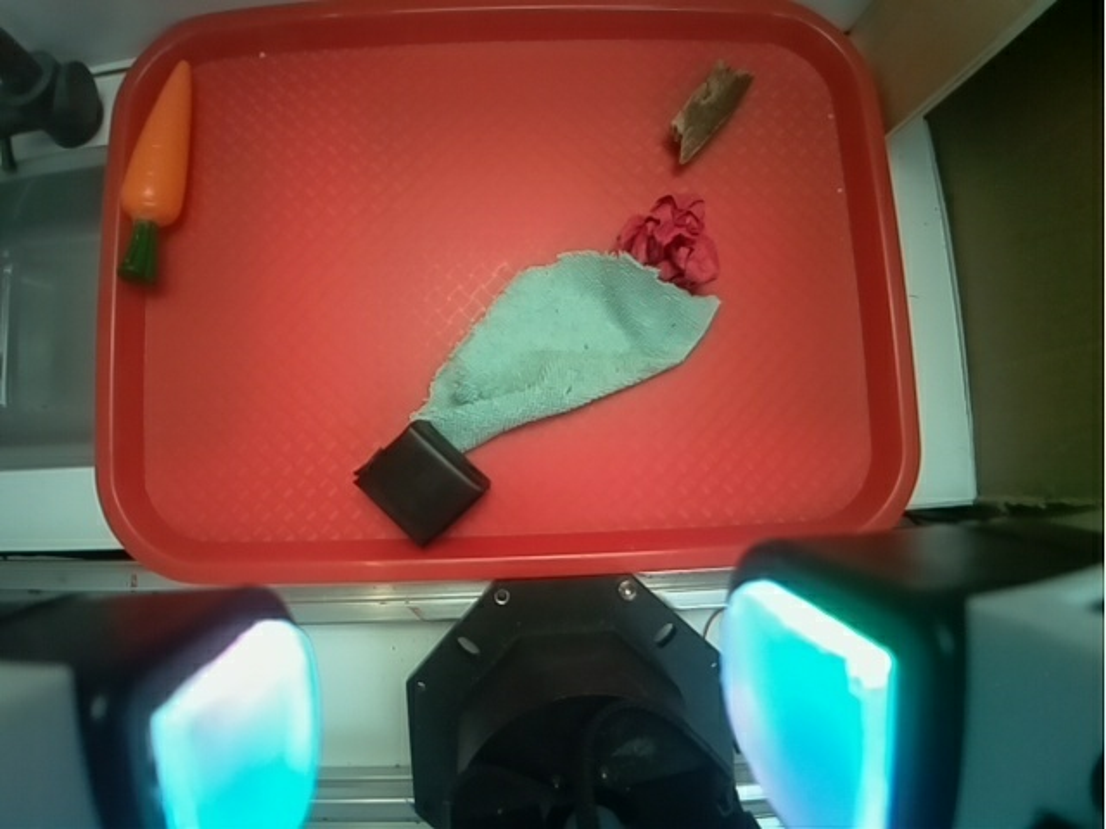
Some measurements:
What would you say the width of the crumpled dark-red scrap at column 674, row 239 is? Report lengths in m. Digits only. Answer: 0.045
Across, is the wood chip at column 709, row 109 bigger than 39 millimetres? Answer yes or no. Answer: no
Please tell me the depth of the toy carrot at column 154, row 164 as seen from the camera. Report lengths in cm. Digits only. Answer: 28.2
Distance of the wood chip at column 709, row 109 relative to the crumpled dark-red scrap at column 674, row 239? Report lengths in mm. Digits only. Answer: 82
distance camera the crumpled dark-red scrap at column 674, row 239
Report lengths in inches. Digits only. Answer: 10.6
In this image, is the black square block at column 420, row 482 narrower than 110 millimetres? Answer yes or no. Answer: yes
